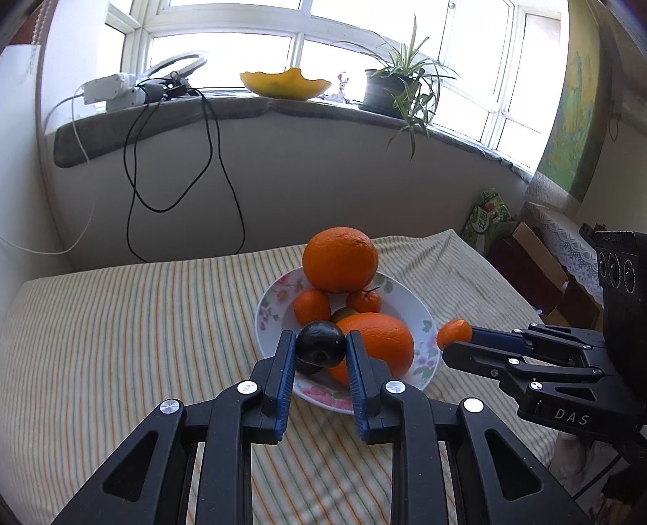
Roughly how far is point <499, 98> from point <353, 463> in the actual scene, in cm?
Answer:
Approximately 229.8 centimeters.
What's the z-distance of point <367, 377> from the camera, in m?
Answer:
Approximately 0.084 meters.
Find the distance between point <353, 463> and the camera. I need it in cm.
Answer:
Approximately 15.2 centimeters.
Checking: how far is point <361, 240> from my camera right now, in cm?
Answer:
Approximately 23.0 centimeters.
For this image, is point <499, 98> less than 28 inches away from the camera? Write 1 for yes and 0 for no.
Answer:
0
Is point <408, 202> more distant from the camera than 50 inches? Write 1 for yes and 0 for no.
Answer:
0
